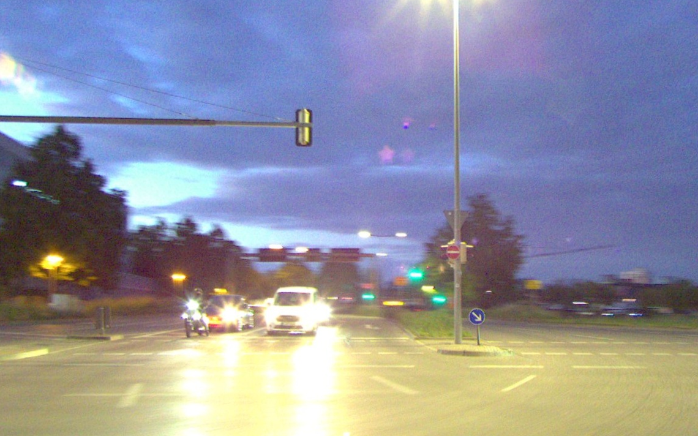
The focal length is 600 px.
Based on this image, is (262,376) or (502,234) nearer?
(262,376)

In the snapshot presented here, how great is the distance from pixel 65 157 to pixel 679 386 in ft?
138

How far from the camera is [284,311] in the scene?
22297 mm

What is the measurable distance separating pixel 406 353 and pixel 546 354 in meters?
3.52

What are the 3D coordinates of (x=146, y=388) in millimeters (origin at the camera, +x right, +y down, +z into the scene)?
(-3273, 2660, 9755)

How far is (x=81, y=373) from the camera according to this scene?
11.4 metres

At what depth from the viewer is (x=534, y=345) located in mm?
17635

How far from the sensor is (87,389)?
31.7 ft

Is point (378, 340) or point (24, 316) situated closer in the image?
point (378, 340)

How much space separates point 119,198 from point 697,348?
3966cm

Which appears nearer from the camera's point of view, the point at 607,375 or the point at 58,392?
the point at 58,392

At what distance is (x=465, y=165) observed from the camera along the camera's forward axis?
705 inches

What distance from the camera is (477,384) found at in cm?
1003

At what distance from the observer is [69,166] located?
1698 inches

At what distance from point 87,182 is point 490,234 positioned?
110 feet

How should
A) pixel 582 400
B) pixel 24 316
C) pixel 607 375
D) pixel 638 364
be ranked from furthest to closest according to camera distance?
1. pixel 24 316
2. pixel 638 364
3. pixel 607 375
4. pixel 582 400

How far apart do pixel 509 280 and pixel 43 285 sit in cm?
4696

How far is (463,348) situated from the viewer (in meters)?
15.2

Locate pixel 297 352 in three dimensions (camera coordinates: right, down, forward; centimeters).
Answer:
(-132, 335, 1550)

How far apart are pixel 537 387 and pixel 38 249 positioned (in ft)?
123

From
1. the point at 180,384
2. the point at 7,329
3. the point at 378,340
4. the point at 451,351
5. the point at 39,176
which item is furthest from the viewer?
the point at 39,176

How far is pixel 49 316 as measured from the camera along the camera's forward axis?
30382mm

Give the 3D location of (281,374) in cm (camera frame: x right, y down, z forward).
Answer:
(-126, 285, 1131)
